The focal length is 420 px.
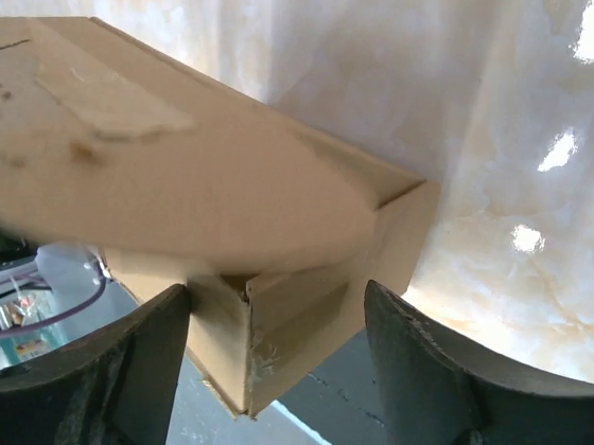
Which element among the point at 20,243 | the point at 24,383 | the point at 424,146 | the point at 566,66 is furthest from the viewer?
the point at 20,243

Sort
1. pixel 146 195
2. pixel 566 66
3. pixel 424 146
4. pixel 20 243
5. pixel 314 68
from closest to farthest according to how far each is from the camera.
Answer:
pixel 146 195, pixel 566 66, pixel 424 146, pixel 314 68, pixel 20 243

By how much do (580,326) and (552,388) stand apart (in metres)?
0.12

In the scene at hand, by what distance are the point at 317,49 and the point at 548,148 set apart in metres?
0.11

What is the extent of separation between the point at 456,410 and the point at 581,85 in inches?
4.63

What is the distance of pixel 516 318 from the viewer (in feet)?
0.57

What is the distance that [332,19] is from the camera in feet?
0.61

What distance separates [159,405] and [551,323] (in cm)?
15.0

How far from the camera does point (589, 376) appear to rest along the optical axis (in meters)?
0.16

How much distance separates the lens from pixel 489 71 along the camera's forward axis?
15.1 cm

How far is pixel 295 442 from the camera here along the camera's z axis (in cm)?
32.2

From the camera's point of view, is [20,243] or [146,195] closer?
[146,195]

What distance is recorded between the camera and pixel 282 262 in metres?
0.11

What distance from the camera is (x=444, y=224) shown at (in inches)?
7.21

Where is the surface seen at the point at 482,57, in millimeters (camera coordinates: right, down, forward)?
(67, -59, 152)

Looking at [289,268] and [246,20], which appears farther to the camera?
[246,20]

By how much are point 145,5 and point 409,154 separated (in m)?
0.21

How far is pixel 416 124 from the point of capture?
17.7 centimetres

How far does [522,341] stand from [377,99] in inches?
4.81

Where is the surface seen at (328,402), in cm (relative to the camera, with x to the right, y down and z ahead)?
(2.1, 12.0, 27.4)

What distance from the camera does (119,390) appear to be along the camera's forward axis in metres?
0.08

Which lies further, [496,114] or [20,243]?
[20,243]

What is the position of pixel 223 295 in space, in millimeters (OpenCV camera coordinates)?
(-21, 21, 119)
